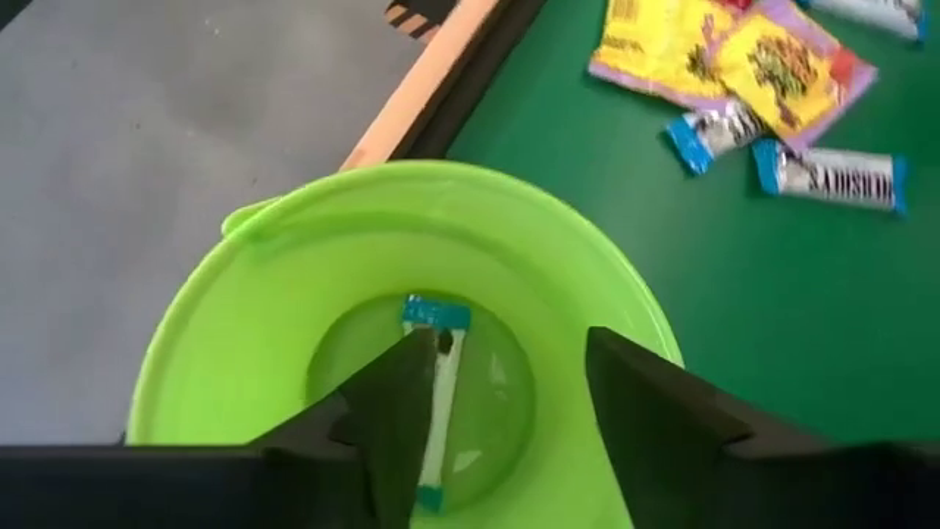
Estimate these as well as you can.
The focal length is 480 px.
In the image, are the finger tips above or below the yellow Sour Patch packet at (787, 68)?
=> Below.
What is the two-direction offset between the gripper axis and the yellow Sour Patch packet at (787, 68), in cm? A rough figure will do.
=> right: 17, up: 7
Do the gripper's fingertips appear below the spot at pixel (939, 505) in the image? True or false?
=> False.
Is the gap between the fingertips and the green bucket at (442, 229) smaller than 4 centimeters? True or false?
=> False.
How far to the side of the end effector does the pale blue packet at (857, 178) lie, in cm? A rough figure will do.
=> right: 21
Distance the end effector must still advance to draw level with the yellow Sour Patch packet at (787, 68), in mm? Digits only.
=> 199
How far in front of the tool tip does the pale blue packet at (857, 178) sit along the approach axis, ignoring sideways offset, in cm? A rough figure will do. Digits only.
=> 18
